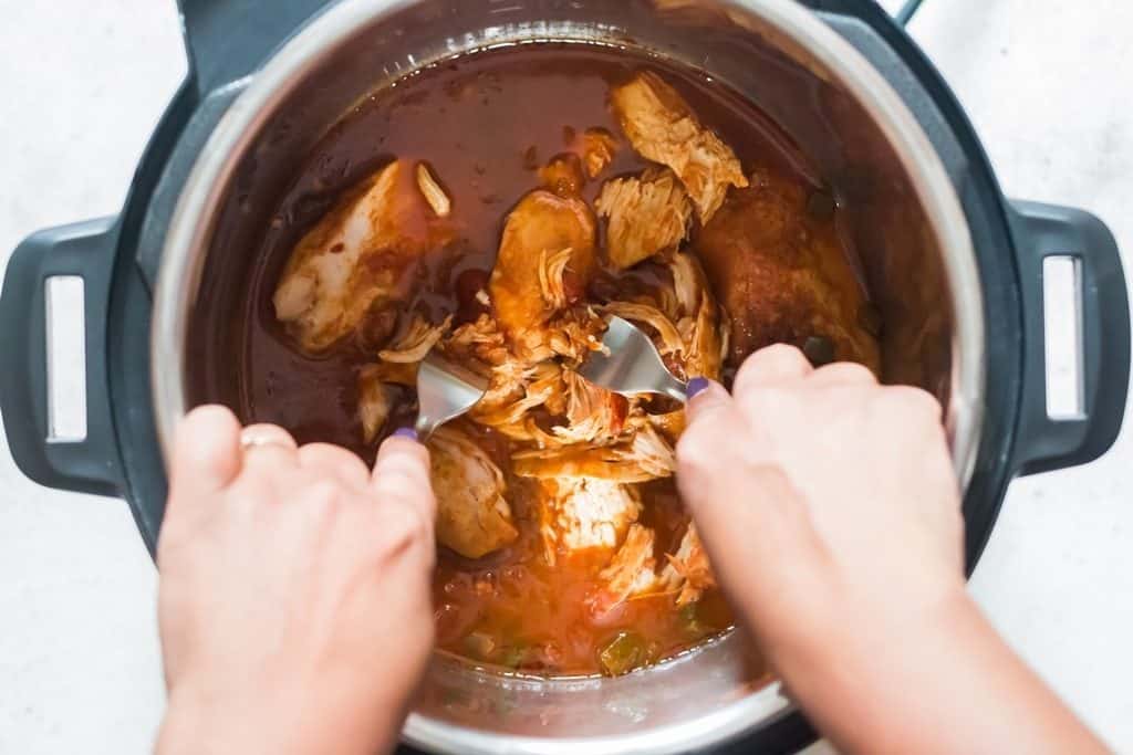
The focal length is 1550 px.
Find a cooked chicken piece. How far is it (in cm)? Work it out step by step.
Position in the image: (783, 275)
Edges: (728, 198), (874, 370)
Size in pixels = sqrt((874 - 728)^2 + (370 - 198)^2) = 226 px
True size ≈ 7.5 cm
Depth = focal length * true size / size in pixels = 1550 * 7.5 / 226 = 51.4 cm
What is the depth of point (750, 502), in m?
0.399
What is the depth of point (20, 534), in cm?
55.2
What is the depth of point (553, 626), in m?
0.525
